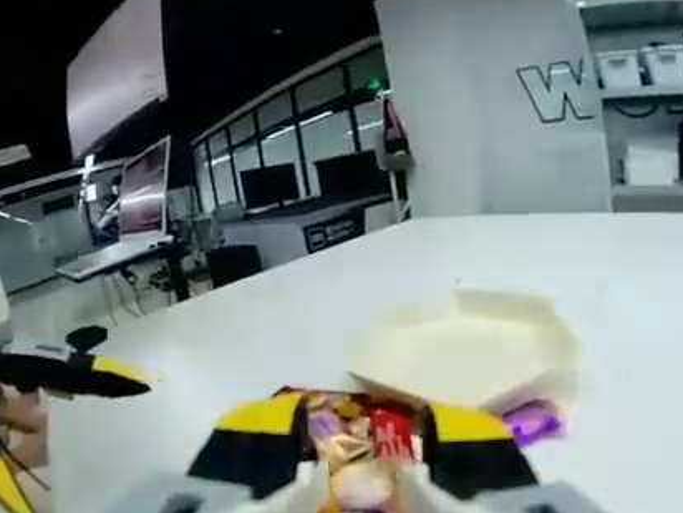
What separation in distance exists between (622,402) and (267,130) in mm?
4856

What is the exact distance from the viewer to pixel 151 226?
75.6 cm

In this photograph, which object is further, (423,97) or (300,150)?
(300,150)

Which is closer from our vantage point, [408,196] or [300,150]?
[408,196]

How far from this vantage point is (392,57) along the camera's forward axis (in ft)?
8.238

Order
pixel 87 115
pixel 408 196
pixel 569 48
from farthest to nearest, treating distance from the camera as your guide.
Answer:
pixel 408 196 > pixel 569 48 > pixel 87 115

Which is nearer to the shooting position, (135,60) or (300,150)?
(135,60)

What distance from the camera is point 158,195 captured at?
29.05 inches

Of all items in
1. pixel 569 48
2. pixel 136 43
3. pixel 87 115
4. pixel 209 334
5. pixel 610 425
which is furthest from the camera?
pixel 569 48

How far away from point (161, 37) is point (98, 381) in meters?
0.670

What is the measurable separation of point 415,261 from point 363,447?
53.1 cm

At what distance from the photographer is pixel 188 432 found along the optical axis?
0.268 meters

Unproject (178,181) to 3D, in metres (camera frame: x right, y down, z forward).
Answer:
(-1.266, -0.562, 2.432)

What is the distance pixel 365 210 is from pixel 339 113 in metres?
1.714

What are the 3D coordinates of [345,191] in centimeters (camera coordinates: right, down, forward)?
(4.0, -64.3, 342.4)

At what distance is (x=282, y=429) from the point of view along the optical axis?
8.4 centimetres

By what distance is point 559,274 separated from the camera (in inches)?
18.41

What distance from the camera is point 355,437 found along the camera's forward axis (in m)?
0.223

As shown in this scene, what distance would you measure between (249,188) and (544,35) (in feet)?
8.687

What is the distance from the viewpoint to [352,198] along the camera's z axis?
9.045 ft

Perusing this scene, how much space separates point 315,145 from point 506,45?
2559mm

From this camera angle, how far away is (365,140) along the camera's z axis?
361.0 centimetres

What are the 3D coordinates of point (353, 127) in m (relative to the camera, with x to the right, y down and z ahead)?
(0.129, -1.426, 3.652)
